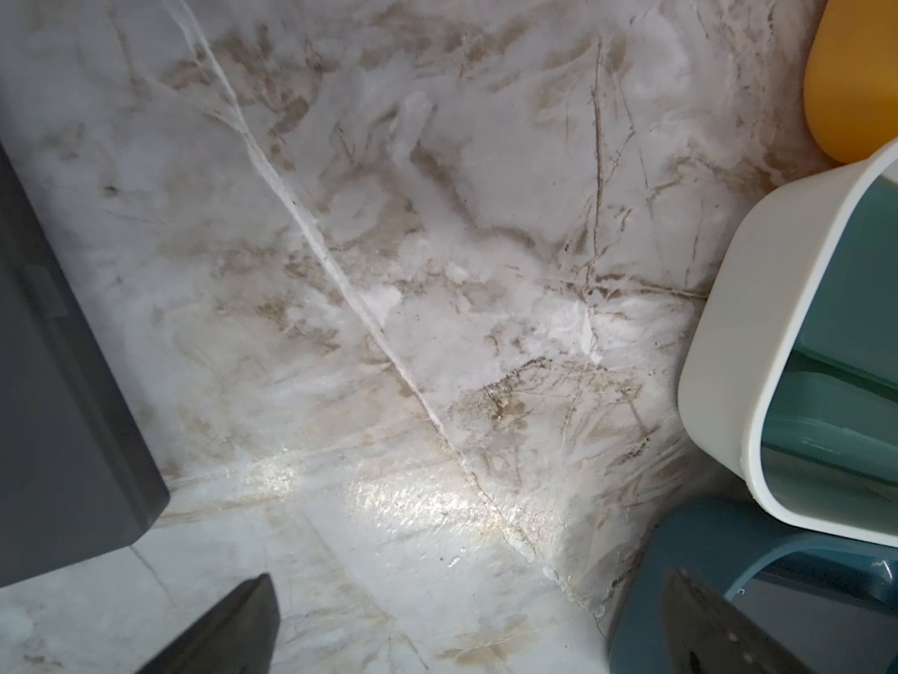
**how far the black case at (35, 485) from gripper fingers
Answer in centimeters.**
17.4

